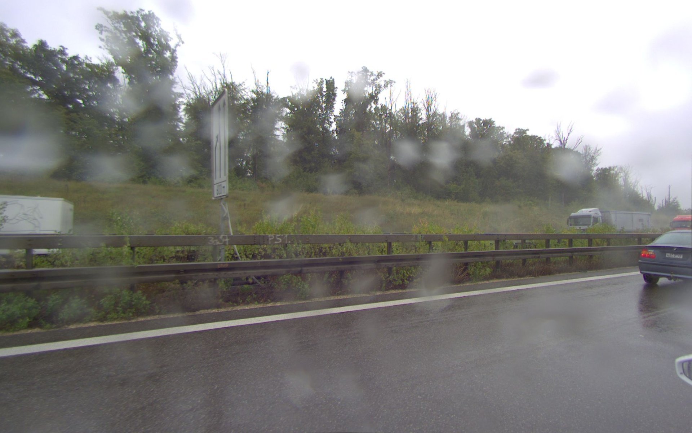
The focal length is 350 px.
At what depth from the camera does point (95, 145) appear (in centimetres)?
4039

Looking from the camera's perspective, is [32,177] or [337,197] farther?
[337,197]

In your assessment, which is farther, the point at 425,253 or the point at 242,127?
the point at 425,253

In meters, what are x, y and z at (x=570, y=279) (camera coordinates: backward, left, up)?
(-9.28, -5.80, -1.52)

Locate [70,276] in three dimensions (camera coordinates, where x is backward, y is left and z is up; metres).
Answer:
(-5.21, 4.08, -0.81)

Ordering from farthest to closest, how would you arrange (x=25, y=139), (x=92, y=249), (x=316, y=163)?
(x=316, y=163) > (x=25, y=139) > (x=92, y=249)

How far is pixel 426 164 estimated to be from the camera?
257ft

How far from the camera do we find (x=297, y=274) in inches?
279

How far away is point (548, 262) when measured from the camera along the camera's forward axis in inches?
438

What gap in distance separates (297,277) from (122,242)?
3139 millimetres

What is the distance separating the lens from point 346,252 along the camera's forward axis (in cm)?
773

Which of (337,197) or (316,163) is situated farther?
(316,163)

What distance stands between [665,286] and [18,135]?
51915 millimetres

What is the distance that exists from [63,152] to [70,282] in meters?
40.4

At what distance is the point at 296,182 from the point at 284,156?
2676 centimetres

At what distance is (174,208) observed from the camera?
29.9m

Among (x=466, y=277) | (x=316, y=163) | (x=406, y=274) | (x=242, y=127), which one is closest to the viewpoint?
(x=242, y=127)

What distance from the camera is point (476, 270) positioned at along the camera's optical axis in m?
9.46

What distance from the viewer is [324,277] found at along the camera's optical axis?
7339mm

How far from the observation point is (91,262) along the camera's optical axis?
20.7 ft

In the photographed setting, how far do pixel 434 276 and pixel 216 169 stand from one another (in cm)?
548

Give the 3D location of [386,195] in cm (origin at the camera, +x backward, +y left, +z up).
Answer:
(-4828, -509, 317)

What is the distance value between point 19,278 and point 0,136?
46.1 meters
